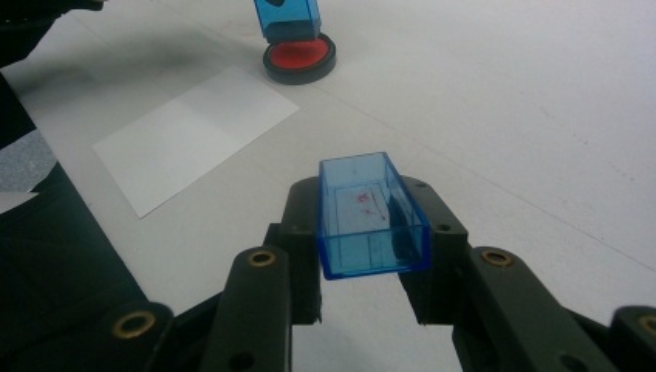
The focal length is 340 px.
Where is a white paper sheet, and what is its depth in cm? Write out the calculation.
Location: (169, 148)
Edge pixels: (116, 182), (264, 83)
Size in the image = sqrt((264 - 116)**2 + (182 - 83)**2) = 178 px
True size ~ 14.8 cm
Depth = focal length * true size / size in the image = 340 * 14.8 / 178 = 28.3 cm
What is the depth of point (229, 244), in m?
0.214
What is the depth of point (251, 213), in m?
0.226
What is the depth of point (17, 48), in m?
0.313
